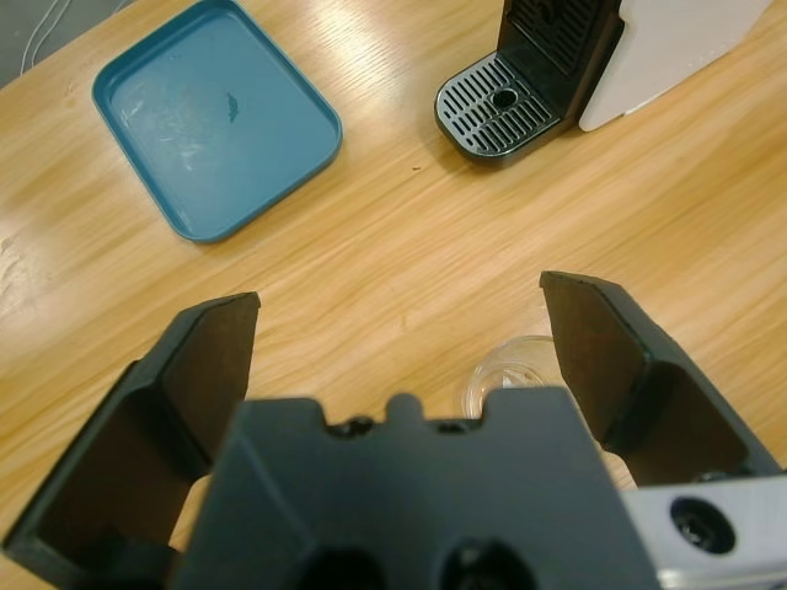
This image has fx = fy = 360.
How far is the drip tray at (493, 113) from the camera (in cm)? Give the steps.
Real span ≈ 7.5 cm
Edges: (457, 143), (525, 81)
Span in pixels = √((525 - 457)² + (143 - 81)²) = 92 px
Depth = focal length × real span / span in pixels = 360 × 7.5 / 92 = 29.3 cm
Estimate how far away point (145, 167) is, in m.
0.33
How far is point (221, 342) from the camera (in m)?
0.10
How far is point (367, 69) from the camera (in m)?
0.34
